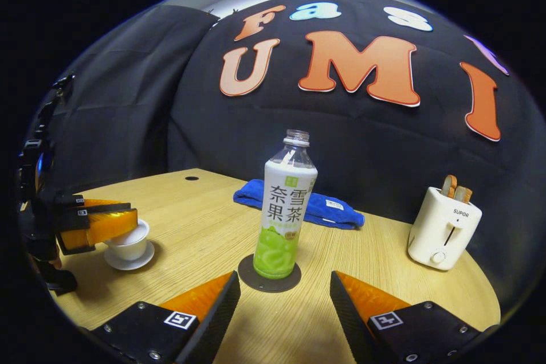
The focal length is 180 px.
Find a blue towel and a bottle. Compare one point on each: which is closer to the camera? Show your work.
Blue towel: at (330, 212), depth ≈ 44.6 cm
Bottle: at (291, 172), depth ≈ 17.7 cm
Comparison: 17.7 < 44.6
Closer: bottle
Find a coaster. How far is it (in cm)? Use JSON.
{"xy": [258, 282], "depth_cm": 22.7}
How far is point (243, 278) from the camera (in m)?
0.228
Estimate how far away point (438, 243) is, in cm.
23.8
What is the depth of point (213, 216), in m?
0.398
